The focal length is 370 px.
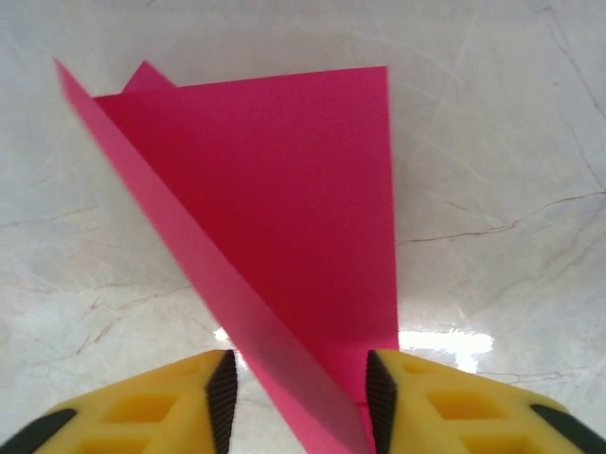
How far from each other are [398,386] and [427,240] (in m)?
0.055

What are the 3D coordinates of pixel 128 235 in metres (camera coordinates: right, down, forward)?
(-0.054, 0.002, 0.117)

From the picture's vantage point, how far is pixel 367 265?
0.367ft

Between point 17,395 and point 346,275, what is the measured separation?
127 millimetres

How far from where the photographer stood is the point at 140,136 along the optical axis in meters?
0.106

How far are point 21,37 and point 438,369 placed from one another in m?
0.140

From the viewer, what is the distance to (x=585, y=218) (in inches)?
4.29

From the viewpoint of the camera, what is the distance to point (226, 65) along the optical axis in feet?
0.340

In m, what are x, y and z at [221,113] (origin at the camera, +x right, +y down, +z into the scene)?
(-0.021, -0.032, 0.103)

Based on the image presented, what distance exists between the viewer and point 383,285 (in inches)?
4.48

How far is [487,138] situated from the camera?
0.105 m

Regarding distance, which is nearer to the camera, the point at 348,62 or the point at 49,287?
the point at 348,62

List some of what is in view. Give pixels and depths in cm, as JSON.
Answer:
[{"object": "plane", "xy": [294, 189], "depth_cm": 10.7}]

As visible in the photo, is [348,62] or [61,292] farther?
[61,292]

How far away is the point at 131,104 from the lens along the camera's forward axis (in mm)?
106

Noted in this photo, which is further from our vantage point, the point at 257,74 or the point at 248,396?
the point at 248,396

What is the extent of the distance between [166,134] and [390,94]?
2.53 inches

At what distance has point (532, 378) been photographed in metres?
0.122
